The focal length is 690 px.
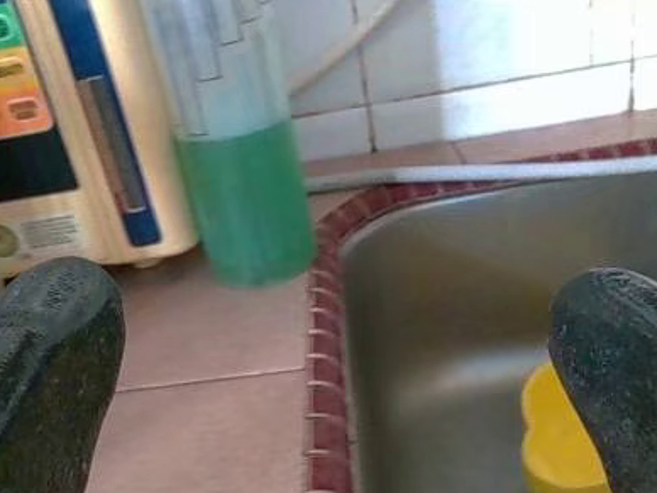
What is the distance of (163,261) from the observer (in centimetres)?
40.2

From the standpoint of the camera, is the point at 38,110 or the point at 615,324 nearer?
the point at 615,324

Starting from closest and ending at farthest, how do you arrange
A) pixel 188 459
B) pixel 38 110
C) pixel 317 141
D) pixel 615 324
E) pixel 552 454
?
pixel 615 324 → pixel 188 459 → pixel 38 110 → pixel 552 454 → pixel 317 141

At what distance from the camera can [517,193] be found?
0.444m

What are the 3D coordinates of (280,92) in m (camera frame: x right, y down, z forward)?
(-0.024, -0.075, 0.330)

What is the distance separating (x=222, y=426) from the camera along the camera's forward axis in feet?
0.848

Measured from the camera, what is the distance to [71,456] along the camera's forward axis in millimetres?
79

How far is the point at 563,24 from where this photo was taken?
489mm

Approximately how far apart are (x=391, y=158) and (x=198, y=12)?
23.8cm

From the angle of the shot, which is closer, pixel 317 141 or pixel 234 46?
pixel 234 46

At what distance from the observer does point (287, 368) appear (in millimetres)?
288

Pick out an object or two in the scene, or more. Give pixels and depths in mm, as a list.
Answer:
- yellow bowl (564, 444): 371 mm
- green soap bottle (232, 105): 314 mm

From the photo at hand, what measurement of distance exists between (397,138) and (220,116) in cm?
22.9

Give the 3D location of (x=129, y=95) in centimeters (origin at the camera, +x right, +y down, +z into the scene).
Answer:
(-9.4, -7.1, 31.8)

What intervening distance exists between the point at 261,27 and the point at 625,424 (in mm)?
266

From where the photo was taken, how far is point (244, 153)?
0.324 meters

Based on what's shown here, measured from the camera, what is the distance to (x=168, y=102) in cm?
31.9

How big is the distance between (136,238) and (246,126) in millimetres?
86
